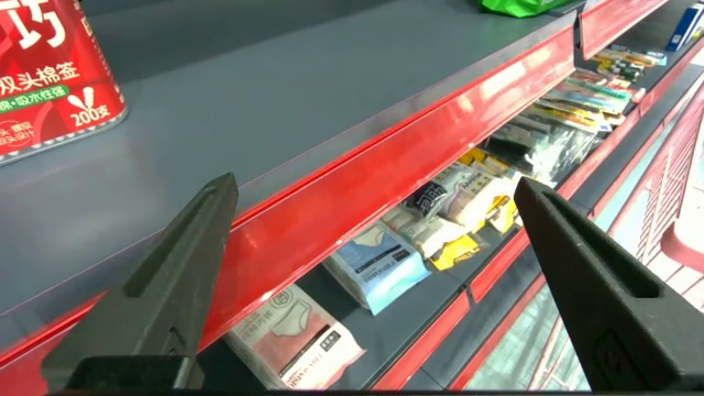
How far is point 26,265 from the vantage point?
0.423ft

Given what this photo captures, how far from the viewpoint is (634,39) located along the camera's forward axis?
1.274 metres

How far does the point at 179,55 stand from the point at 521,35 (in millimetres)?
259

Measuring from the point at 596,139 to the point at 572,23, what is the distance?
667 mm

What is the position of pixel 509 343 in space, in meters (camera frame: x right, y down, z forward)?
(0.440, 0.386, 0.990)

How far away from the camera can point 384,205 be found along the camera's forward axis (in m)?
0.197

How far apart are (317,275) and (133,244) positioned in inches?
18.55

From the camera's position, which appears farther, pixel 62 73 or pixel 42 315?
pixel 62 73

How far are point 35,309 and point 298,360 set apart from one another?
388 millimetres

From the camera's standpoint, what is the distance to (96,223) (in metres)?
0.143

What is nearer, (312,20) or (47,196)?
(47,196)

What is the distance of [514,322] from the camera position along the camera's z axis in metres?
0.953

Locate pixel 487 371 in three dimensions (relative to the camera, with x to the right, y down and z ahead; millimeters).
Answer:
(362, 441, 945)

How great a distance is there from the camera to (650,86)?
41.96 inches

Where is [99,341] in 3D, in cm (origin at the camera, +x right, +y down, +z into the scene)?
(-4.8, 2.6, 6.8)

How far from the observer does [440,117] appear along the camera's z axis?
0.216 metres

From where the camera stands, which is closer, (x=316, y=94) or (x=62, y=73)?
(x=62, y=73)

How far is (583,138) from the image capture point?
2.760ft

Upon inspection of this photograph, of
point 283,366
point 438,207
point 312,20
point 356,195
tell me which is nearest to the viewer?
point 356,195

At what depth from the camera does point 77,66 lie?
16.5 cm

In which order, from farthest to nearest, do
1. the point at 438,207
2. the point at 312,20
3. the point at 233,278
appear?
1. the point at 438,207
2. the point at 312,20
3. the point at 233,278

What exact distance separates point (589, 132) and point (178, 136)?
95.9 cm
